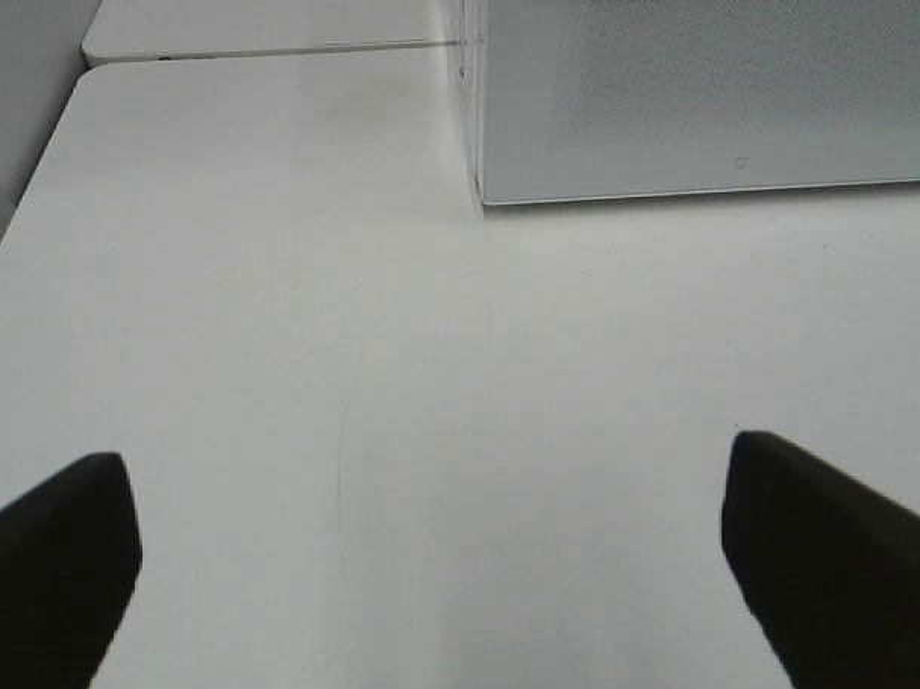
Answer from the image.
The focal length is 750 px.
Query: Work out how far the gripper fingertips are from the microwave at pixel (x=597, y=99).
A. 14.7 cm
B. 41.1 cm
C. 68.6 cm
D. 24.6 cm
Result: B
